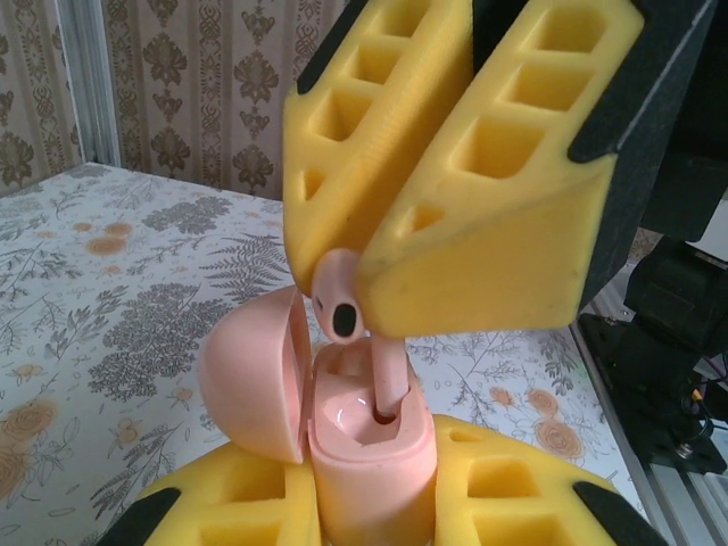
(1) I want to know how far the pink charging case at column 370, row 454 is from the camera. Answer in a sentence.
Solution: Judging by eye, the pink charging case at column 370, row 454 is 0.063 meters from the camera.
(2) I want to know how far the wireless bluetooth earbuds at column 338, row 305 is from the camera. Answer in a sentence.
Solution: Judging by eye, the wireless bluetooth earbuds at column 338, row 305 are 0.069 meters from the camera.
(3) I want to know how far the point at column 83, row 274 is from the camera. Answer in a sentence.
Solution: Judging by eye, the point at column 83, row 274 is 0.443 meters from the camera.
